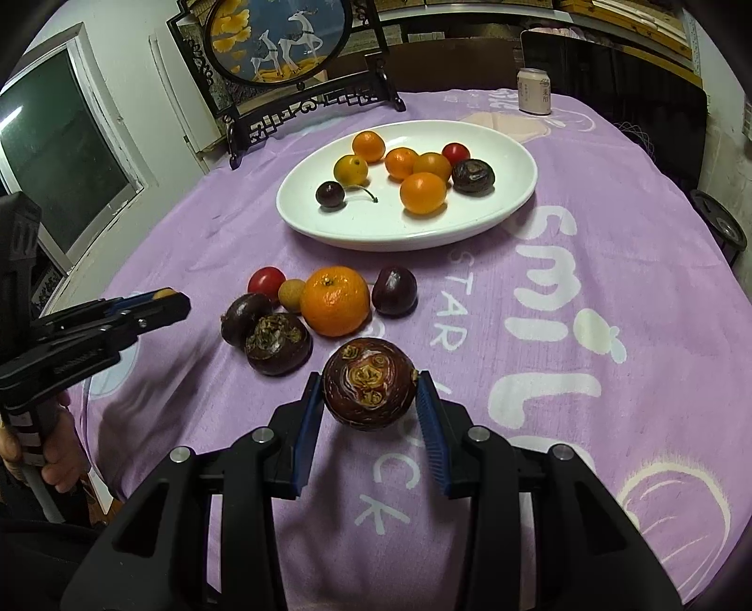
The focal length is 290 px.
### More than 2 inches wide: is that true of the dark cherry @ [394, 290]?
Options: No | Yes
No

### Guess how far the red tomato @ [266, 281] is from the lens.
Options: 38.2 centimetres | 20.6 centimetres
20.6 centimetres

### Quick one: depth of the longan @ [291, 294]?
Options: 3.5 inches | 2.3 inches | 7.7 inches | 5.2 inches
7.7 inches

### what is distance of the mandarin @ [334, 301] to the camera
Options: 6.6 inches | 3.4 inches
6.6 inches

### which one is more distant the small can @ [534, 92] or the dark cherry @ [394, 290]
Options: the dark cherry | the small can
the small can

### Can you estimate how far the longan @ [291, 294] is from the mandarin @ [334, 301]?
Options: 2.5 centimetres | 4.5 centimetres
4.5 centimetres

